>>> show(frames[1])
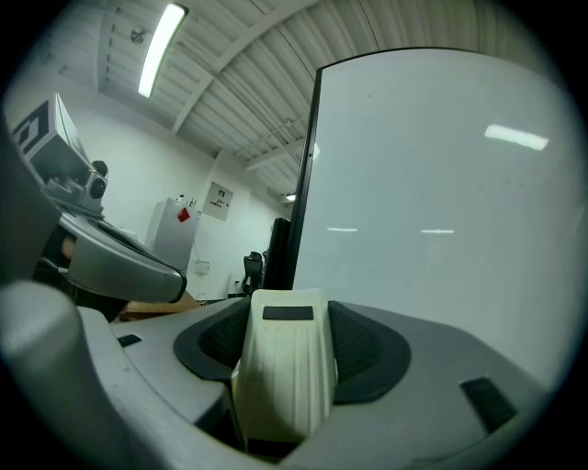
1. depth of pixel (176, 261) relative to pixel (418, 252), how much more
Approximately 1.32 meters.
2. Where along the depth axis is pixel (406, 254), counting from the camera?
Approximately 0.11 meters.
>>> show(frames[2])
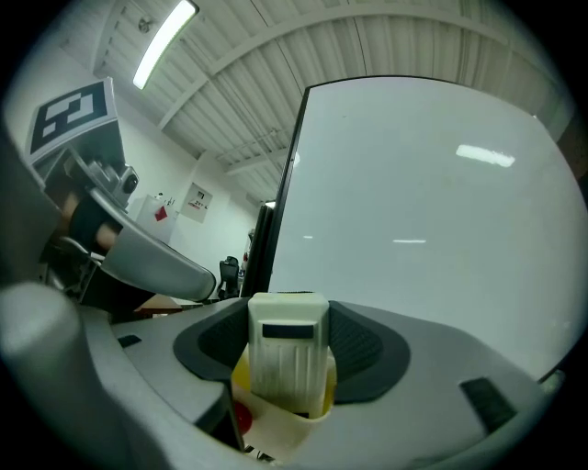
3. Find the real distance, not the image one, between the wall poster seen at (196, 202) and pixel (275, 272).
Approximately 2.55 meters.
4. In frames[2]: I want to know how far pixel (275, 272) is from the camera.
Approximately 0.20 meters.
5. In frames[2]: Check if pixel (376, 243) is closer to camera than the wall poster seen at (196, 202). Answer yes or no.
Yes.
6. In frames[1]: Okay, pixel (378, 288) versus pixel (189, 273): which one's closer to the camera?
Pixel (378, 288).
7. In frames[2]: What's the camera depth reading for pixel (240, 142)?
Approximately 2.01 meters.
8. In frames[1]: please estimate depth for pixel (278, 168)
Approximately 2.66 meters.
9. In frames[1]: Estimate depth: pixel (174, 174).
Approximately 1.70 meters.
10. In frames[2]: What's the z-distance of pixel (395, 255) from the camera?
Approximately 0.15 meters.
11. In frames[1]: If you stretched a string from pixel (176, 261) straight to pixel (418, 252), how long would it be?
Approximately 2.06 meters.
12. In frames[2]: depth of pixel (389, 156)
Approximately 0.19 meters.
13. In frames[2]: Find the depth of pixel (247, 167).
Approximately 2.34 meters.
